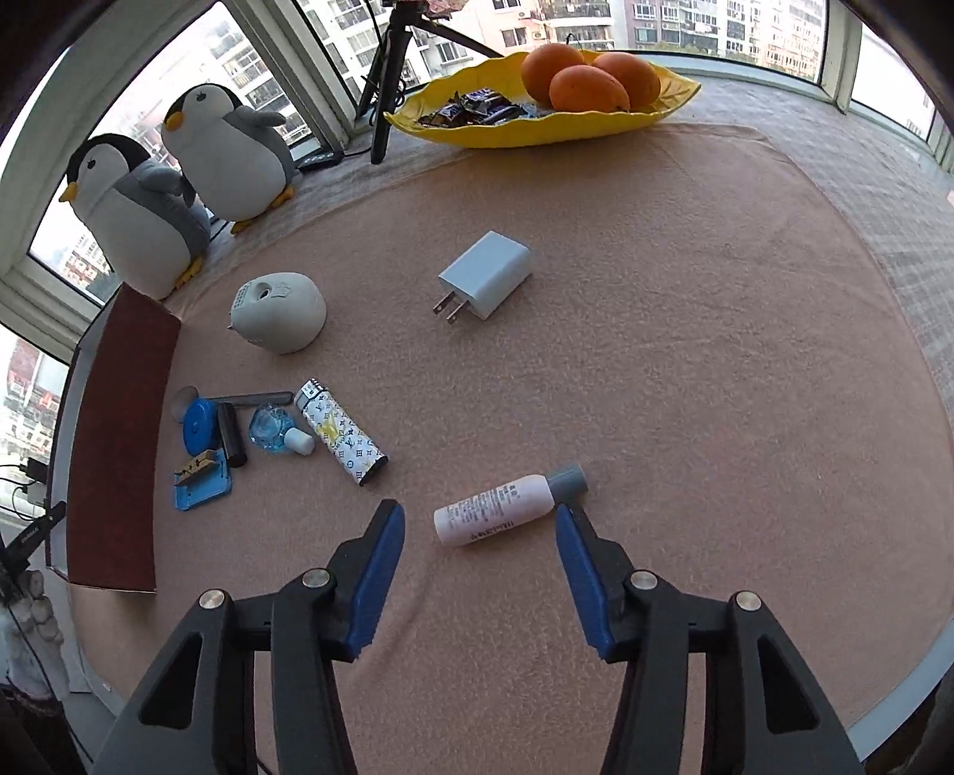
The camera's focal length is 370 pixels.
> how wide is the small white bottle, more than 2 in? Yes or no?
no
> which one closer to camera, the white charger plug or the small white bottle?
small white bottle
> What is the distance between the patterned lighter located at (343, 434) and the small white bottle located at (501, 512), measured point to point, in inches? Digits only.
4
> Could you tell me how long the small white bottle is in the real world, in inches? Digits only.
3
